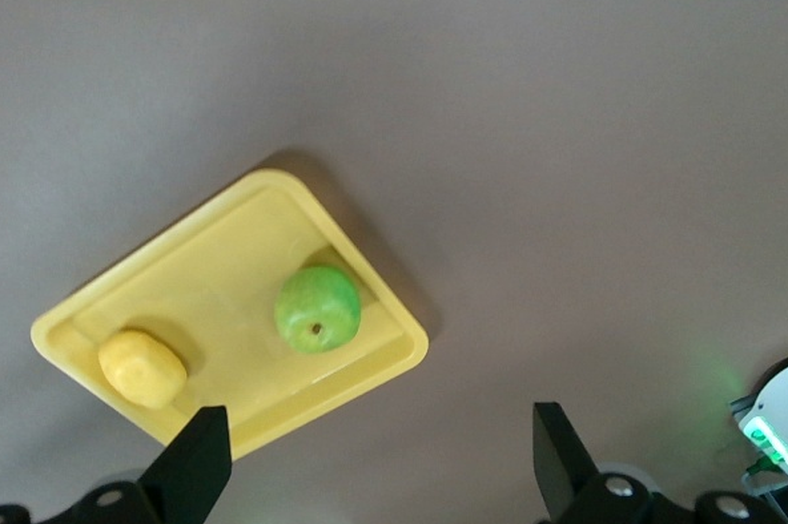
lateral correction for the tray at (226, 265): left
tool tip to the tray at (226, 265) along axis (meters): 0.346
